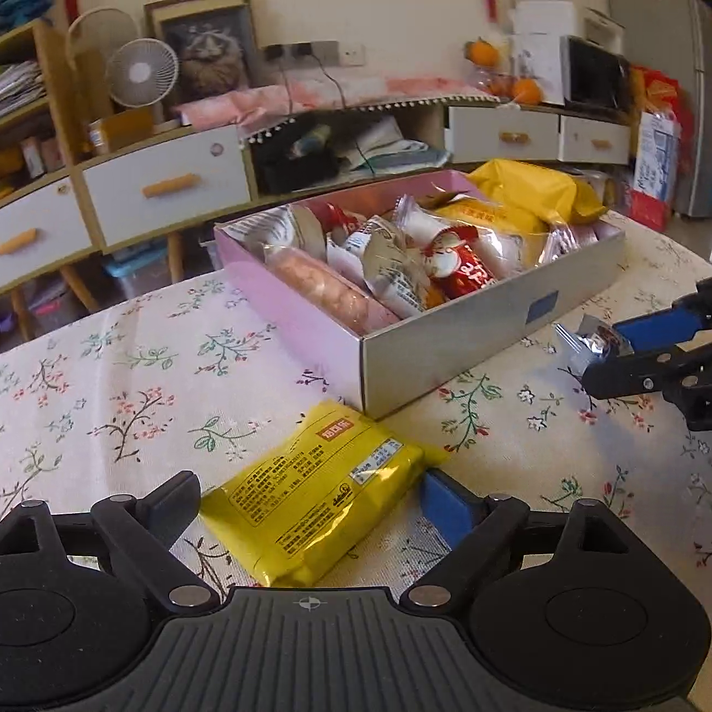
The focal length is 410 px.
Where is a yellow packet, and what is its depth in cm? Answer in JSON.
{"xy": [299, 507], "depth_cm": 13.2}
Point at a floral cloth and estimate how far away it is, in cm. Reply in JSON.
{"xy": [168, 382], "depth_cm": 23.2}
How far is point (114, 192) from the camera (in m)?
0.77
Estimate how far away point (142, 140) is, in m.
0.76
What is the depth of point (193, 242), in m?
0.99
